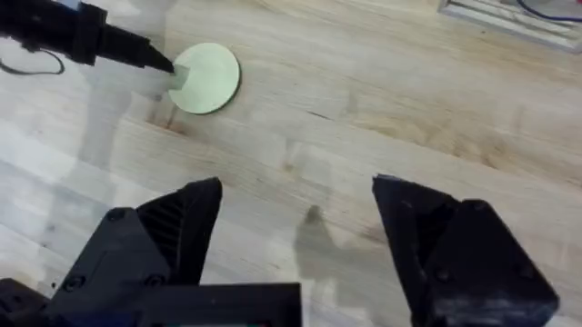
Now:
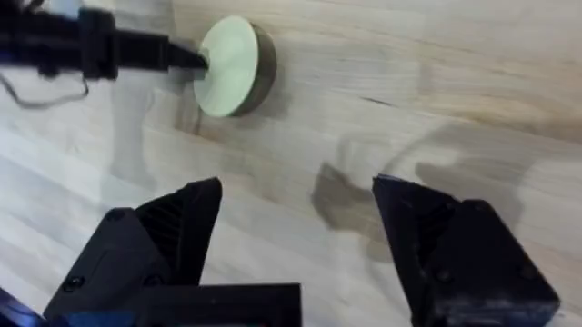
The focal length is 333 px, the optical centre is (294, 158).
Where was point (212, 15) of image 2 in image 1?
[193, 39]
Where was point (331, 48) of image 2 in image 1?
[288, 75]
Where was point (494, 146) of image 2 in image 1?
[394, 151]
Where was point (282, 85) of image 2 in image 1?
[247, 97]
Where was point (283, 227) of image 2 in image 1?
[234, 207]
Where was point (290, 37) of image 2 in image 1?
[258, 63]
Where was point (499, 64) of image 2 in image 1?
[399, 98]
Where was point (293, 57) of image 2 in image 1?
[258, 77]
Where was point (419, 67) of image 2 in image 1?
[349, 95]
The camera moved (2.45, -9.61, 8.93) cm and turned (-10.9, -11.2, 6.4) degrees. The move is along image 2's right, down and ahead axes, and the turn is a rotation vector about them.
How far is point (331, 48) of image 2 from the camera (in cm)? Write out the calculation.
In image 1: (288, 75)
Lens distortion: small
Corrected for the turn = (288, 75) rotated by (10.9, 11.2, -6.4) degrees = (342, -1)
Parallax in y = -1 - 48 = -49 px
Pixels from centre = -1 - 158 = -159 px
Depth = (focal length · move down - pixels from centre · move ahead) / parallax = (333 · (-9.61) - (-159) · 8.93) / (-49) = (-3200.13 - (-1419.87)) / (-49) = -1780.26 / (-49) = 36.3 cm
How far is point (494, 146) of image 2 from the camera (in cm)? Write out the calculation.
In image 1: (394, 151)
Lens distortion: small
Corrected for the turn = (394, 151) rotated by (10.9, 11.2, -6.4) degrees = (469, 67)
Parallax in y = 67 - 146 = -79 px
Pixels from centre = 67 - 158 = -91 px
Depth = (focal length · move down - pixels from centre · move ahead) / parallax = (333 · (-9.61) - (-91) · 8.93) / (-79) = (-3200.13 - (-812.63)) / (-79) = -2387.5 / (-79) = 30.2 cm
